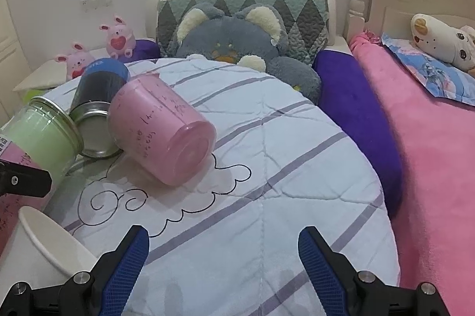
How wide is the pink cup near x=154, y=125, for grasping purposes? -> Roughly 2.1 inches
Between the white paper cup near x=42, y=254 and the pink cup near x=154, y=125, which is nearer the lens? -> The white paper cup
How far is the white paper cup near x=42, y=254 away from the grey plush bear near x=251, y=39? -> Roughly 29.8 inches
